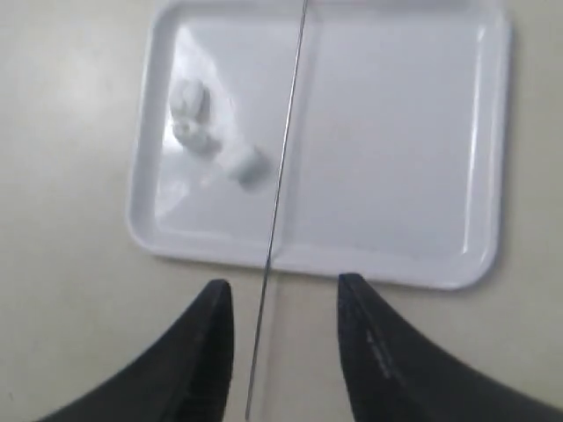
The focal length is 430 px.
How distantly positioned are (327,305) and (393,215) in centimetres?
7.8

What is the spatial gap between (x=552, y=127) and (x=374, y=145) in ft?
0.38

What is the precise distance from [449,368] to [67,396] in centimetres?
34.7

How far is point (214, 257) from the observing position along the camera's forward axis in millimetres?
319

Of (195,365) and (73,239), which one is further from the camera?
(73,239)

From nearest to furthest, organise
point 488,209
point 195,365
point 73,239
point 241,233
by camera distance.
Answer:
point 195,365 → point 488,209 → point 241,233 → point 73,239

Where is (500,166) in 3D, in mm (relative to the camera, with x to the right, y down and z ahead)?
(144, -17, 286)

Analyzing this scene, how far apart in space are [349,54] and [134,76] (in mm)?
179

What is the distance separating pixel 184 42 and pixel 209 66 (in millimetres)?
32

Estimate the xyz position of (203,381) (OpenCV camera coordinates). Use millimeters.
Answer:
(-14, 34, 79)

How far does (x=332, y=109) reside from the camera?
1.058 ft

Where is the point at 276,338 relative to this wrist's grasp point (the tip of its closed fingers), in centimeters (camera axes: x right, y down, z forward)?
(-0.4, 6.9, 18.7)

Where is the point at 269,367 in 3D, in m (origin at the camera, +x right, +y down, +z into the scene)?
(-0.007, 0.123, 0.305)

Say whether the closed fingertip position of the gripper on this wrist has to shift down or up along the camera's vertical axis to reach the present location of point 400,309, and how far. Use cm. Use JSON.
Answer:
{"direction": "down", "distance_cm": 4.6}

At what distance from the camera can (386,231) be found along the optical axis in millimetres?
302

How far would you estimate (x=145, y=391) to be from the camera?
6.7cm

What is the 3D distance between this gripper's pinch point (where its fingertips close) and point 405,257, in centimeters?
19.6

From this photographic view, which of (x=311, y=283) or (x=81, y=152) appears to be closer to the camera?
(x=311, y=283)

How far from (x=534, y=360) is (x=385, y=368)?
0.26 meters

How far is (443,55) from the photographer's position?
0.31m

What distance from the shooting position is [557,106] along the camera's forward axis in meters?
0.29

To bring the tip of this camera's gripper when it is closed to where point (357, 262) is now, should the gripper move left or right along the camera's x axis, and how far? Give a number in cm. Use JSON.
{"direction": "right", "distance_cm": 5.2}

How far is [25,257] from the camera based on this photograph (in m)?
0.36

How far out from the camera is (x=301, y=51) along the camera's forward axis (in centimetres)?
33.4

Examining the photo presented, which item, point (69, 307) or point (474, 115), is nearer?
point (474, 115)

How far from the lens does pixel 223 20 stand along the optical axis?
35.2cm

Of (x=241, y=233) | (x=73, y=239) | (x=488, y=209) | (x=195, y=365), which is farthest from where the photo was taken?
(x=73, y=239)
